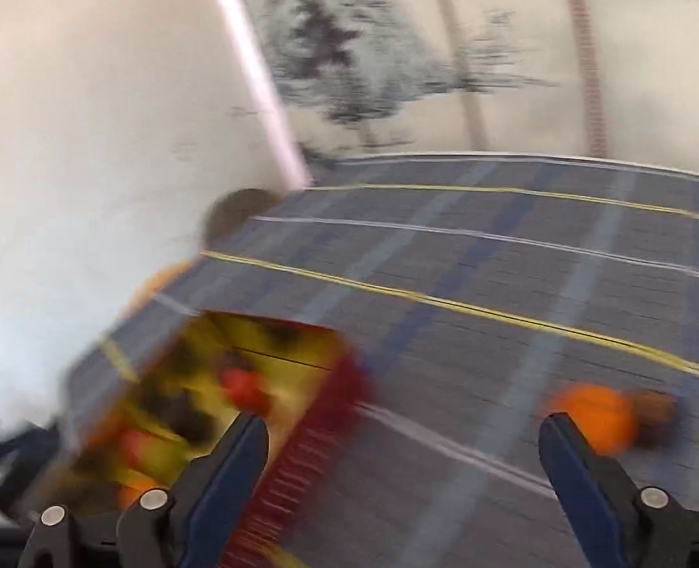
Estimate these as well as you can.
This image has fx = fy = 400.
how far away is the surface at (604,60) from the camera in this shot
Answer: about 59.2 centimetres
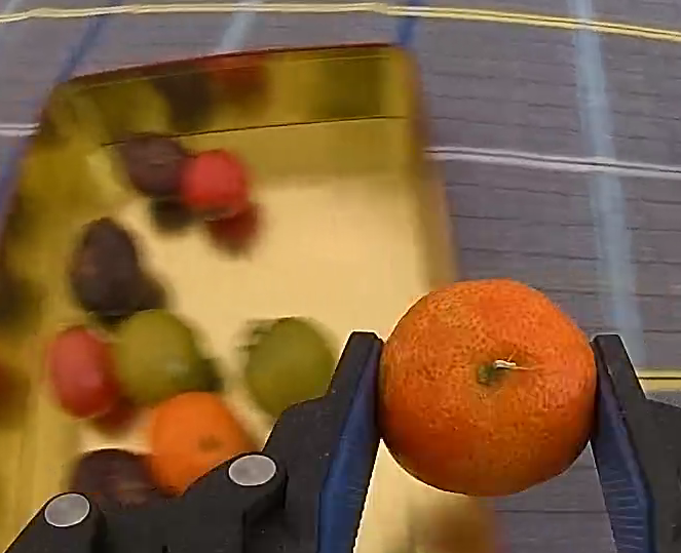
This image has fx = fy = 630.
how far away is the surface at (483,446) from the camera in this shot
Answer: about 9.5 centimetres
